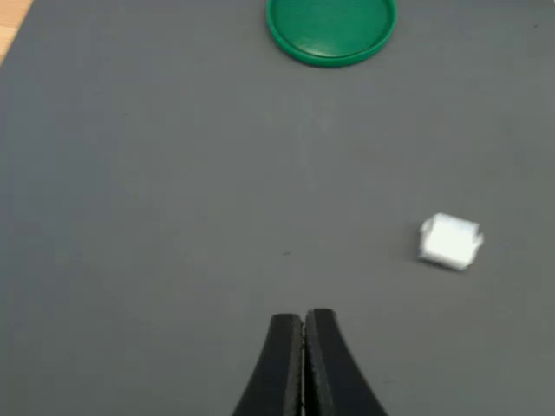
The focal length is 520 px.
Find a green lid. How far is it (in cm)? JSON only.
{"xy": [323, 32], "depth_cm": 35.9}
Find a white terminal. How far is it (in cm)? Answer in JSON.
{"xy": [452, 240], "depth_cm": 28.8}
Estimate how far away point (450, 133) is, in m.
0.329
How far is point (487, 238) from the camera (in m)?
0.300
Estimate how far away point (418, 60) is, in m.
0.352
